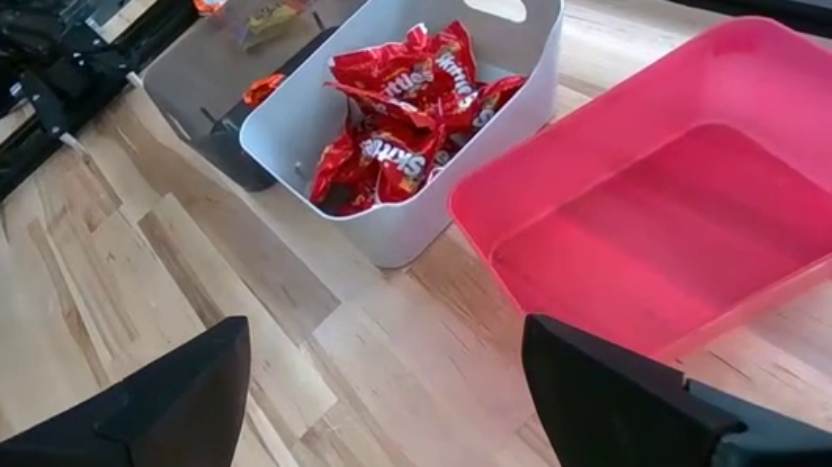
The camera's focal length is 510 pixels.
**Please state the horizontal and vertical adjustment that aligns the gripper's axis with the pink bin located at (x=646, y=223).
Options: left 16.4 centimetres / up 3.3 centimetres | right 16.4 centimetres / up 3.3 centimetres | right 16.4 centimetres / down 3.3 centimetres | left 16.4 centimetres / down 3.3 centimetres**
right 16.4 centimetres / down 3.3 centimetres

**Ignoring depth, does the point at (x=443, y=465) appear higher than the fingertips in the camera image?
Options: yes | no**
no

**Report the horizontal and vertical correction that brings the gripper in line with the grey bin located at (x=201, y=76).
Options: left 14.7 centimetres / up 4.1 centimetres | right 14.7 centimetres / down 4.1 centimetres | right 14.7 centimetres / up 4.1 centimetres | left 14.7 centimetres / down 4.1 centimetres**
left 14.7 centimetres / up 4.1 centimetres

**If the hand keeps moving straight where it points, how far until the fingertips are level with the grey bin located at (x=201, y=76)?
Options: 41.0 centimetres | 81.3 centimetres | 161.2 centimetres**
41.0 centimetres

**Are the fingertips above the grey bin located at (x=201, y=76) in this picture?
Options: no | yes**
no

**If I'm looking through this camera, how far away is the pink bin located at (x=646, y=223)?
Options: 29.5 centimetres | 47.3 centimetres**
29.5 centimetres

